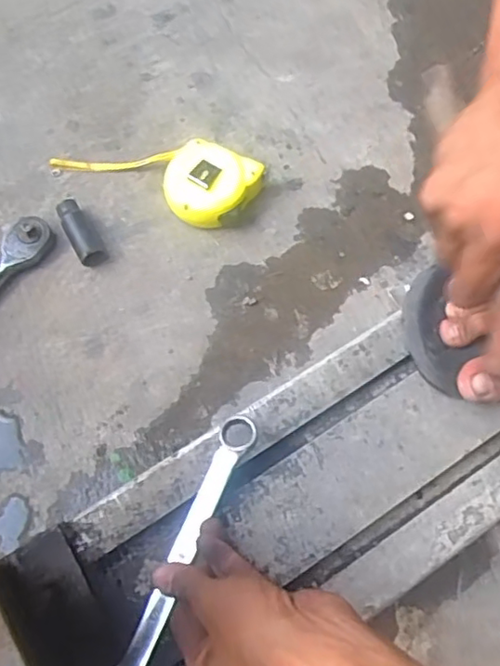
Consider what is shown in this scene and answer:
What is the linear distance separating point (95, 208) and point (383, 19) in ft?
1.248

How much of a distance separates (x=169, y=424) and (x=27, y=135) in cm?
31.7

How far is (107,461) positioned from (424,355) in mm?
251

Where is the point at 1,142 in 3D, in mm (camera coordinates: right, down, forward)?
(-239, -183, 570)

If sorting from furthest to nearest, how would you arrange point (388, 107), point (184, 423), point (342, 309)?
point (388, 107), point (342, 309), point (184, 423)

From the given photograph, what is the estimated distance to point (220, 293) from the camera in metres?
0.534

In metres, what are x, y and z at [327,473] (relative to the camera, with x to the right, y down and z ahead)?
(0.053, 0.097, 0.430)

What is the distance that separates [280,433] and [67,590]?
0.570 ft

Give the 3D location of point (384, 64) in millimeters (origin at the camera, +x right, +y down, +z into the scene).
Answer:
(139, -280, 644)

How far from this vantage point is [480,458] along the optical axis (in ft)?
1.483

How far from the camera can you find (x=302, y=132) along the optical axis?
60.5 cm

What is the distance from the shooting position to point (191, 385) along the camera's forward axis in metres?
0.504

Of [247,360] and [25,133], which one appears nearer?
[247,360]

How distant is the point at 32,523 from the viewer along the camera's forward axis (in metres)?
0.451

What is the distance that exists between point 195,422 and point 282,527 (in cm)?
11.7

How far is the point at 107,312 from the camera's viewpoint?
1.701 ft

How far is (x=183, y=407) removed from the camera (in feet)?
1.625

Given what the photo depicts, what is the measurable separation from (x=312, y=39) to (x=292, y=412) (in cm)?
42.4

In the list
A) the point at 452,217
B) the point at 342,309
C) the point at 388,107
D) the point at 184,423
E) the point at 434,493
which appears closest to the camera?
the point at 452,217

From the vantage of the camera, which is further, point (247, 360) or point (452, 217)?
point (247, 360)

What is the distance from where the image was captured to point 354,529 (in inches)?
16.46

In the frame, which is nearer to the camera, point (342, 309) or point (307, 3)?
point (342, 309)

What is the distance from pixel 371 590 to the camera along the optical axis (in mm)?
402
